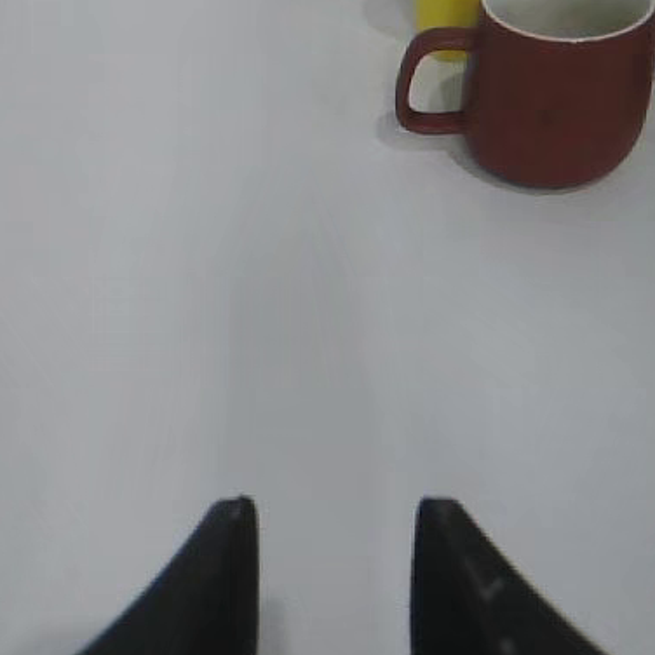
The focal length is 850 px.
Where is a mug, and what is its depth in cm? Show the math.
Location: (561, 46)
Endpoints: (409, 49), (650, 83)
Size in pixels = √((650 − 409)² + (83 − 49)²) = 243 px
Actual size ≈ 11.3 cm
Distance = focal length × actual size / size in pixels = 850 × 11.3 / 243 = 39.5 cm
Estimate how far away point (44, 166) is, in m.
0.472
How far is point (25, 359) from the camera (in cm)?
37.9
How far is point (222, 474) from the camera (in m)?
0.332
